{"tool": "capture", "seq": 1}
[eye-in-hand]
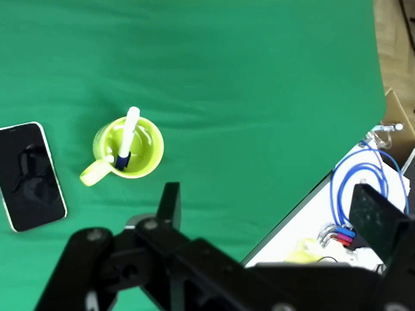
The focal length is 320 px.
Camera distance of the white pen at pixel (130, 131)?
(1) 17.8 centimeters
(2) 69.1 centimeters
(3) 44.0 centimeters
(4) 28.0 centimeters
3
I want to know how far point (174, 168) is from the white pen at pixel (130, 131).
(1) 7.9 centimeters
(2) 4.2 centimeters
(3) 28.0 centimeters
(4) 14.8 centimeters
4
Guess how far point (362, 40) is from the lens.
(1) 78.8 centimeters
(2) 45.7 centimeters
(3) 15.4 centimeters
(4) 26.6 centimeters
1
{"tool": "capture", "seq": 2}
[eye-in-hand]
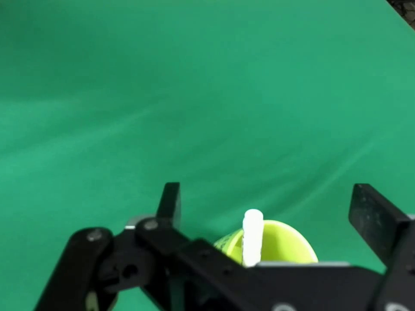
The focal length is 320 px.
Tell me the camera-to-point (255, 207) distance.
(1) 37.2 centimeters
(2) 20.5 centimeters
1
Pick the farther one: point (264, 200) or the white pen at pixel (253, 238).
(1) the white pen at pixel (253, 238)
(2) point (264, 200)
2
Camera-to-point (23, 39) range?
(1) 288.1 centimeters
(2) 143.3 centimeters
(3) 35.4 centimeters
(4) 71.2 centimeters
3
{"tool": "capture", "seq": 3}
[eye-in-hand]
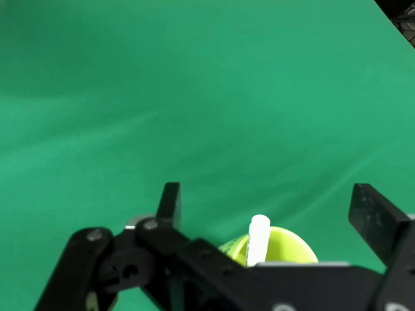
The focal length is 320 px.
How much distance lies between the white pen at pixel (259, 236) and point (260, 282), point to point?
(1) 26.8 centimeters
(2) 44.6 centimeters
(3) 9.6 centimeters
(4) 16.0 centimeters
4
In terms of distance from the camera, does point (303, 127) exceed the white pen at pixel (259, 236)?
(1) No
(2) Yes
2
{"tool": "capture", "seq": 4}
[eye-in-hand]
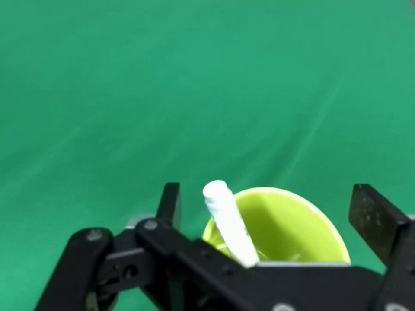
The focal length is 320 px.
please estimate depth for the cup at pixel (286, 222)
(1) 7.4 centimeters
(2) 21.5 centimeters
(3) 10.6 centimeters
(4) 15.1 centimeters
2
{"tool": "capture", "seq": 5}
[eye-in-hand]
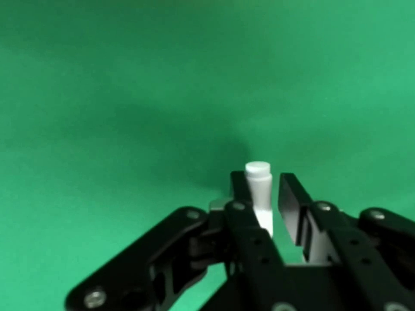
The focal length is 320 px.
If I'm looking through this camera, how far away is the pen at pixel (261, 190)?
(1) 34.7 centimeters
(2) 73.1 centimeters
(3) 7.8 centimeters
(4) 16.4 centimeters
4
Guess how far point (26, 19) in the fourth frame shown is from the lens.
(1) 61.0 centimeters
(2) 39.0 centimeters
2
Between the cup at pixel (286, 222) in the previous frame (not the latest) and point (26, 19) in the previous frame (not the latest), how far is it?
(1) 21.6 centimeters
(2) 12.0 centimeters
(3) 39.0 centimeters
3
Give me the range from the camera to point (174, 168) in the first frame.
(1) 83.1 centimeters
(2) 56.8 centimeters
2
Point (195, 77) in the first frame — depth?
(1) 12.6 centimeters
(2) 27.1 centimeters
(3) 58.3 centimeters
3
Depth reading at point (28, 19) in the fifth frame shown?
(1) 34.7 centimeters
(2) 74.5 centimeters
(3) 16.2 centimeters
3
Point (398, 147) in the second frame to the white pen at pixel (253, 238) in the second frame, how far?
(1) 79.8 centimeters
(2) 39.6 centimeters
2
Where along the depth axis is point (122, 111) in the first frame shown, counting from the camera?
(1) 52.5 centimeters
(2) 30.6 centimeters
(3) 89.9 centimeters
1
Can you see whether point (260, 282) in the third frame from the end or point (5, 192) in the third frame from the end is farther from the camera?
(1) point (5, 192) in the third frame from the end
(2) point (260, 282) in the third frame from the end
1
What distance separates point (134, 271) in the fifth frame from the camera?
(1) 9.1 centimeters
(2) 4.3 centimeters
1
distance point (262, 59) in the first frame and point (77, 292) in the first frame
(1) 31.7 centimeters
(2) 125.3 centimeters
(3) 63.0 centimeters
3
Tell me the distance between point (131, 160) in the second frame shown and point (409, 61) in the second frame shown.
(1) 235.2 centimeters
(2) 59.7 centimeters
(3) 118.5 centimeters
2
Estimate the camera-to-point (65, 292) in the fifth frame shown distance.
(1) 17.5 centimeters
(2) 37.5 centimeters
1
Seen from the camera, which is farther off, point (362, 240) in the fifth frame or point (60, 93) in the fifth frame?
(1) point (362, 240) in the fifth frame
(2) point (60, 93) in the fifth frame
2
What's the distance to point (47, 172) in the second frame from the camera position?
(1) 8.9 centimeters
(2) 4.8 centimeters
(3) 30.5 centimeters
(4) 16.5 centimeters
3
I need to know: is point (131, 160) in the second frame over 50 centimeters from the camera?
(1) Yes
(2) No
2
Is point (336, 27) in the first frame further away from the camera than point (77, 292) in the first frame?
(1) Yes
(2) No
1
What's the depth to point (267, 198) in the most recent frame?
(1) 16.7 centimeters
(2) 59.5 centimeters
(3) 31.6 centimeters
1
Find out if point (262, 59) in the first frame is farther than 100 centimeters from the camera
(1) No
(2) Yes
1
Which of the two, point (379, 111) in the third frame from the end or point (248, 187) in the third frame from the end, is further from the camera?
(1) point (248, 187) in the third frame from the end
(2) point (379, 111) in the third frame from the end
2
